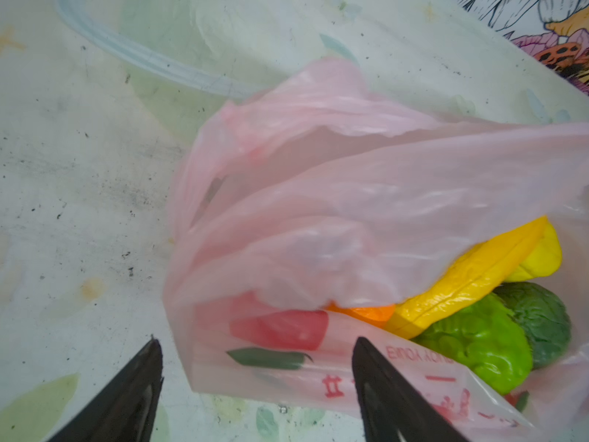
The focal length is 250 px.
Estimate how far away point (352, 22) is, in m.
0.287
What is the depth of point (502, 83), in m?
0.358
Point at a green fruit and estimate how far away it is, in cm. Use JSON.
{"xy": [478, 336], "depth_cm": 15.9}
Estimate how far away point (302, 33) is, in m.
0.260
